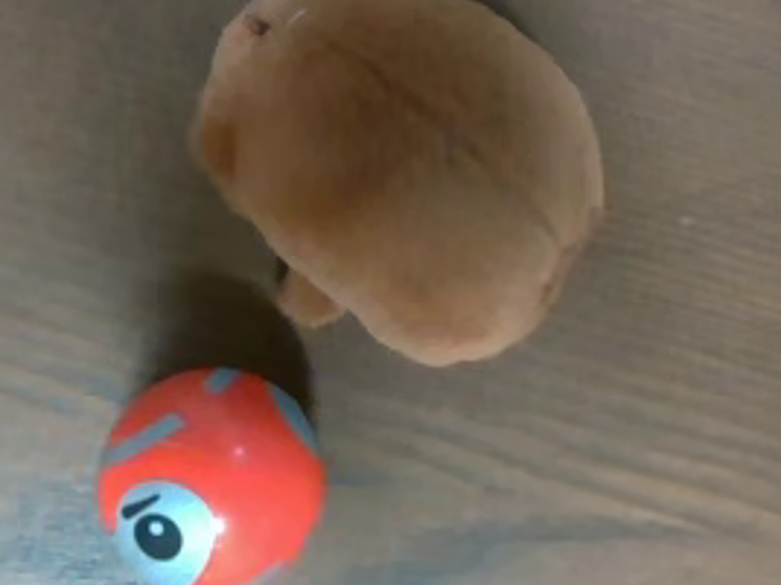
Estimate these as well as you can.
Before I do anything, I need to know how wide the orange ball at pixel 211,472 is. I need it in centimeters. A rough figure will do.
Best guess: 6 cm.

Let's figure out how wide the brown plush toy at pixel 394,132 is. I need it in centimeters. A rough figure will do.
Around 10 cm across.

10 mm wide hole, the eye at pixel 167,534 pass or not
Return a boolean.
false

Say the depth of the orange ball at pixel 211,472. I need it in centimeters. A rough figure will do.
The orange ball at pixel 211,472 sits about 22 cm away.

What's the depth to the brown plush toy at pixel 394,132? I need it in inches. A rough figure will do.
8 in.

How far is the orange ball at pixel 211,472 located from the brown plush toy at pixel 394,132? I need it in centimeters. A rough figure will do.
~9 cm

